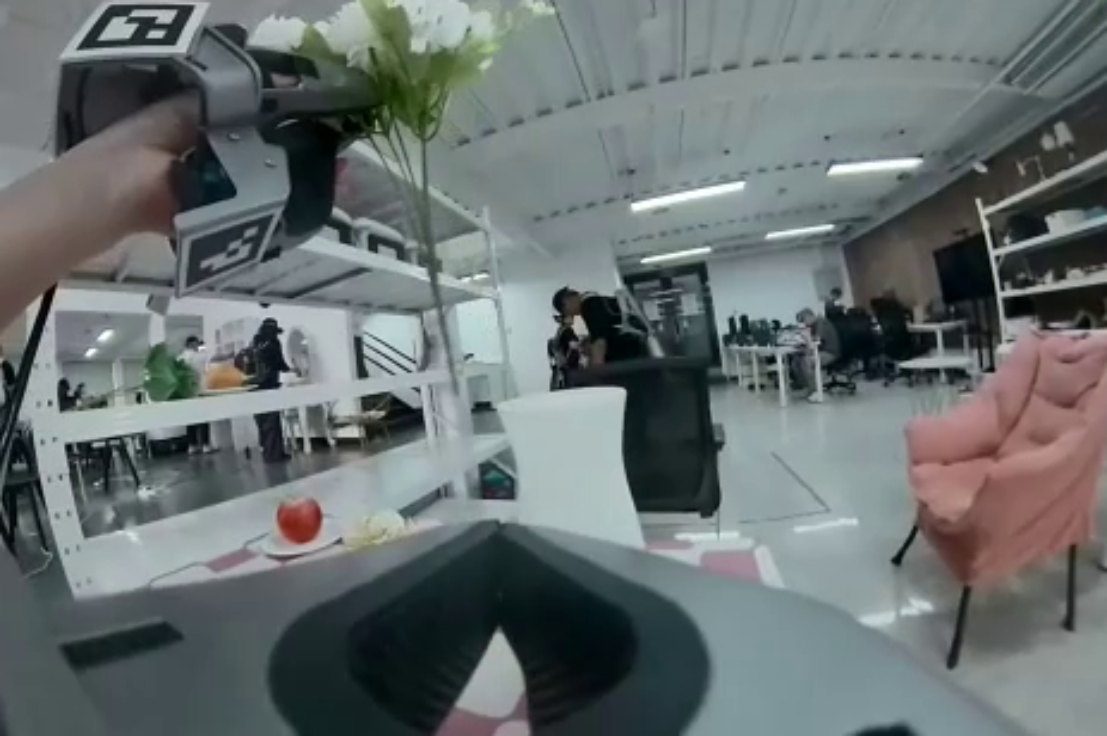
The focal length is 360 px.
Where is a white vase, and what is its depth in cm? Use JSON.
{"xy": [565, 436], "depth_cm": 18.4}
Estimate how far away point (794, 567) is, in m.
1.175
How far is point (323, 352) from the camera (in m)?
4.149
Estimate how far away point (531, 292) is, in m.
5.376
